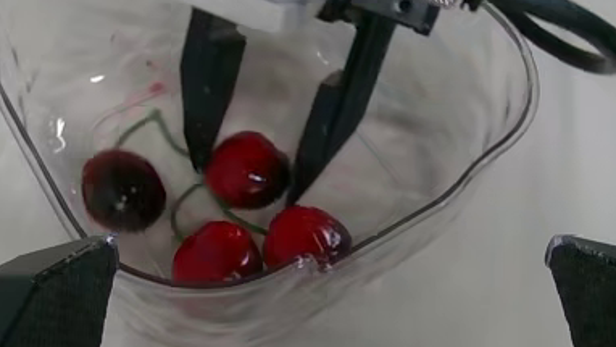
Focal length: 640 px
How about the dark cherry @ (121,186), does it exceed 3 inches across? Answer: no
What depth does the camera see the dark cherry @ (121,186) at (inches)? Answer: Looking through the camera, the dark cherry @ (121,186) is about 9 inches away.
